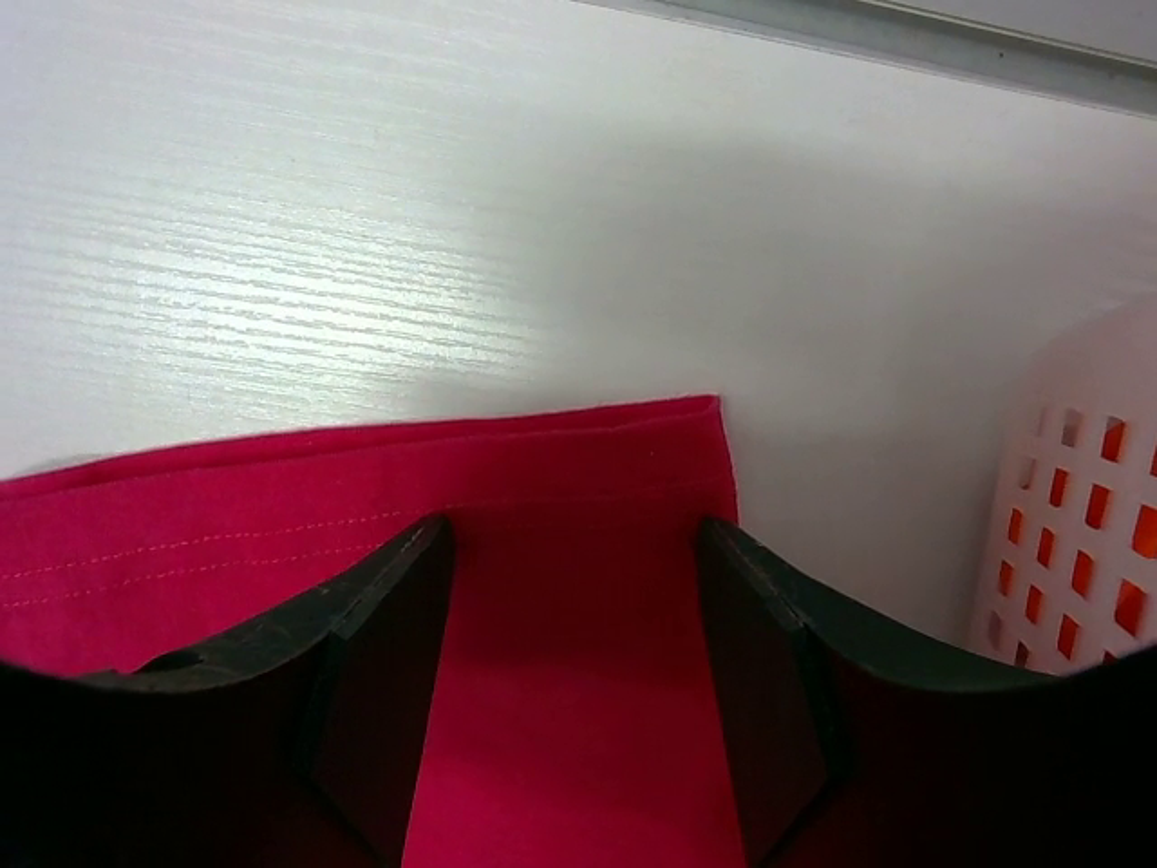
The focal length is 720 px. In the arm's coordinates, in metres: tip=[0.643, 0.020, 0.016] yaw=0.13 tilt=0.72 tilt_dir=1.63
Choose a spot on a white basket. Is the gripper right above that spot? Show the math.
White basket: at (1071, 416)
Where the gripper would land: (572, 529)
Error right in the picture ≈ 0.088 m
Error up in the picture ≈ 0.026 m
Picture right, in the arm's axes = (cos(yaw), sin(yaw)) = (cos(0.13), sin(0.13)) = (0.992, 0.130)
Picture up, in the arm's axes = (-sin(yaw), cos(yaw)) = (-0.130, 0.992)
Move = error right × picture right + error up × picture up = 0.088 × (0.992, 0.130) + 0.026 × (-0.130, 0.992) = (0.084, 0.037) m
Goal = tip + move = (0.643, 0.020) + (0.084, 0.037) = (0.727, 0.057) m
Length of the move = √(0.084² + 0.037²) = 0.092 m
Lined up (within 0.02 m)? 0.092 ≥ 0.02, so no
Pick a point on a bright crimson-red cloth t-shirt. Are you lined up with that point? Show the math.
Bright crimson-red cloth t-shirt: at (575, 742)
Where the gripper would land: (572, 529)
Error right in the picture ≈ 0.001 m
Error up in the picture ≈ -0.049 m
Picture right, in the arm's axes = (cos(yaw), sin(yaw)) = (cos(0.13), sin(0.13)) = (0.992, 0.130)
Picture up, in the arm's axes = (-sin(yaw), cos(yaw)) = (-0.130, 0.992)
Move = error right × picture right + error up × picture up = 0.001 × (0.992, 0.130) + (-0.049) × (-0.130, 0.992) = (0.007, -0.048) m
Goal = tip + move = (0.643, 0.020) + (0.007, -0.048) = (0.650, -0.028) m
Length of the move = √(0.007² + (-0.048)²) = 0.049 m
Lined up (within 0.02 m)? 0.049 ≥ 0.02, so no
